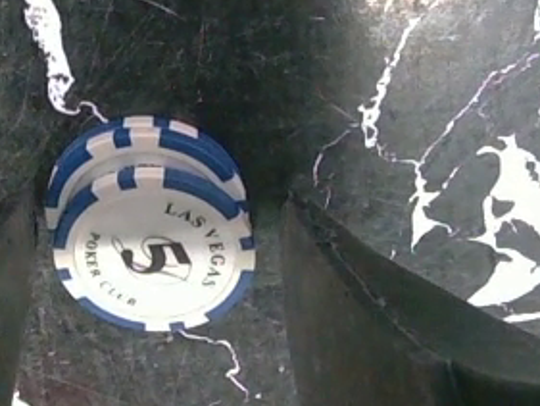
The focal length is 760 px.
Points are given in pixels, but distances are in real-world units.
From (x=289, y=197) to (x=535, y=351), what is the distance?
73 millimetres

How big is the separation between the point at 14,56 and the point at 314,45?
0.06m

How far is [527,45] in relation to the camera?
138 millimetres

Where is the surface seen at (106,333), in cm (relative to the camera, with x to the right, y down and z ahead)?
(-3.8, 3.0, 17.5)

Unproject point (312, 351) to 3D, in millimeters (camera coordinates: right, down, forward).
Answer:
(6, 23, 124)

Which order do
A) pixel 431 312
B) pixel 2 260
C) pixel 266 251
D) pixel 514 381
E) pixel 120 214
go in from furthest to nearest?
pixel 266 251 > pixel 120 214 > pixel 2 260 > pixel 431 312 > pixel 514 381

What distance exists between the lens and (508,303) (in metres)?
0.17

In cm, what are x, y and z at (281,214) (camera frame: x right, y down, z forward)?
(0.2, 0.2, 15.7)

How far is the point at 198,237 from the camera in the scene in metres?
0.15

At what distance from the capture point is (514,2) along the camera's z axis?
133 millimetres

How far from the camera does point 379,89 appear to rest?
0.463ft

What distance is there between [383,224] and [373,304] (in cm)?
6.7

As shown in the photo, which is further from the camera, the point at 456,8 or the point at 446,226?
the point at 446,226

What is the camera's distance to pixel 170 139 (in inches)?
5.47

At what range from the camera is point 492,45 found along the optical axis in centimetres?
13.7

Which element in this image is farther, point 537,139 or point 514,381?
point 537,139

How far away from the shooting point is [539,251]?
167mm

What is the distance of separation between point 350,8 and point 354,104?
1.9 centimetres

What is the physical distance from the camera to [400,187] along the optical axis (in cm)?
15.5

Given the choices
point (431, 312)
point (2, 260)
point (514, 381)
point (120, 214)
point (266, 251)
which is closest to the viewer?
point (514, 381)

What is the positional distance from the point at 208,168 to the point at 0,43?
0.04 metres

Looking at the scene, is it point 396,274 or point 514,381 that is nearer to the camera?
point 514,381
